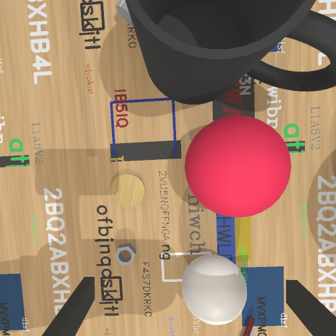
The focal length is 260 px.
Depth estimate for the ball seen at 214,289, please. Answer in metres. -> The depth is 0.145 m.
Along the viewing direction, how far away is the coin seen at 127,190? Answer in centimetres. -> 17.7 cm from the camera.
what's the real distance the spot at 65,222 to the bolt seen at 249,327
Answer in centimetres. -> My estimate is 14.8 cm.
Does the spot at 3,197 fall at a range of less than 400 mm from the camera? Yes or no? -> Yes.
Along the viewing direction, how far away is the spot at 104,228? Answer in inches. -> About 7.1 in from the camera.
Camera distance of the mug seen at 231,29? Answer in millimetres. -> The depth is 165 mm.
